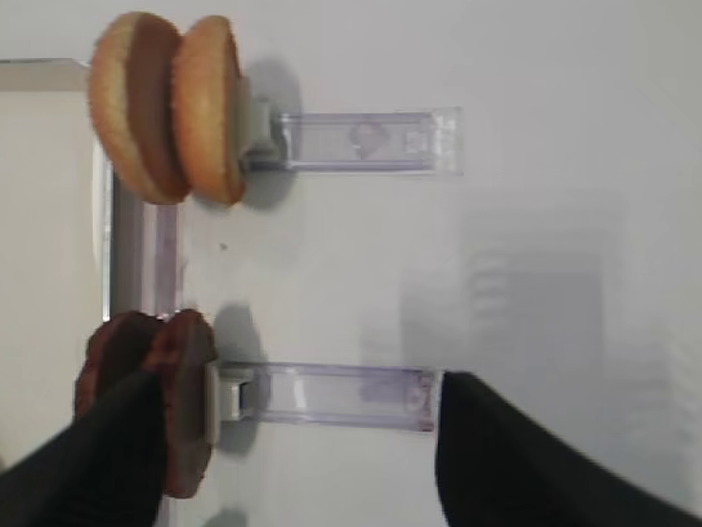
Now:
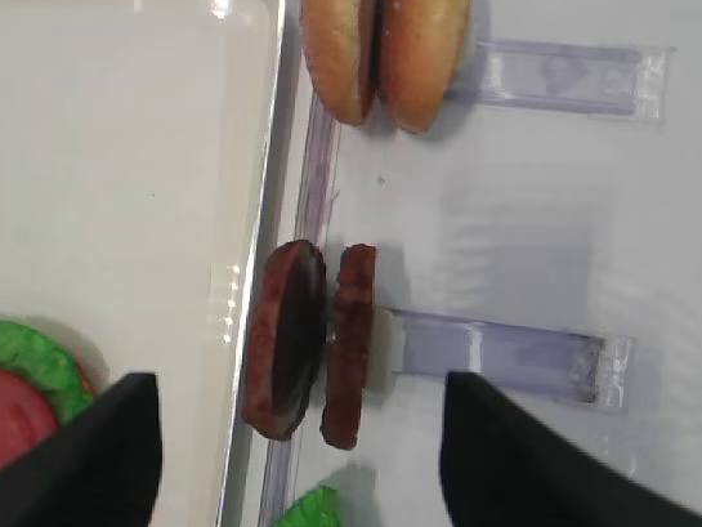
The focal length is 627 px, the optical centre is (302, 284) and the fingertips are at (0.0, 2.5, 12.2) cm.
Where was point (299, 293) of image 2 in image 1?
[128, 360]
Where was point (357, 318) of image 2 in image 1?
[163, 379]
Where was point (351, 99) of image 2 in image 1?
[147, 186]
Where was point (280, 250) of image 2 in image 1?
[107, 323]
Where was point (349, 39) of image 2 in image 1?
[124, 139]
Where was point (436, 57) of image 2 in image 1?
[207, 146]
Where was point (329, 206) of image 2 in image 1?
[180, 274]
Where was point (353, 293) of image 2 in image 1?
[159, 356]
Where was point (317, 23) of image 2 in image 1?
[99, 128]
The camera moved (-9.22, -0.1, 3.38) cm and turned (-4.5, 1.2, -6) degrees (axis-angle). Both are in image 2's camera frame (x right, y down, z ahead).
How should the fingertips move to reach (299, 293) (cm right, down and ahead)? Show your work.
Same point in image 1: (128, 360)
Lens distortion: small
With the camera's turn undone = (128, 360) rotated by (4.5, -1.2, 6) degrees = (110, 292)
Shift in x = 110 - 299 = -189 px
Pixels from centre = 110 - 302 = -192 px
Depth = (focal length · move right - pixels from centre · move ahead) / shift = (627 · (-9.22) - (-192) · 3.38) / (-189) = (-5780.94 - (-648.96)) / (-189) = -5131.98 / (-189) = 27.2 cm
Right of the camera = (x - centre x) · depth / focal length = (299 - 302) · 27.2 / 627 = -0.1 cm
Down from the camera = (y - centre y) · depth / focal length = (293 - 284) · 27.2 / 627 = 0.4 cm
Offset = (right, down, depth) - fingertips = (-0.1, 0.4, 27.2) - (0.0, 2.5, 12.2) = (-0.1, -2.1, 15.0) cm
Between the fingers? no
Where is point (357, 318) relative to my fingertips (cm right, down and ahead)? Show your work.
Same point in image 1: (163, 379)
Lens distortion: small
With the camera's turn undone = (163, 379) rotated by (4.5, -1.2, 6) degrees = (144, 314)
Shift in x = 144 - 357 = -213 px
Pixels from centre = 144 - 302 = -158 px
Depth = (focal length · move right - pixels from centre · move ahead) / shift = (627 · (-9.22) - (-158) · 3.38) / (-213) = (-5780.94 - (-534.04)) / (-213) = -5246.9 / (-213) = 24.6 cm
Right of the camera = (x - centre x) · depth / focal length = (357 - 302) · 24.6 / 627 = 2.2 cm
Down from the camera = (y - centre y) · depth / focal length = (318 - 284) · 24.6 / 627 = 1.3 cm
Offset = (right, down, depth) - fingertips = (2.2, 1.3, 24.6) - (0.0, 2.5, 12.2) = (2.2, -1.2, 12.4) cm
Between the fingers? no
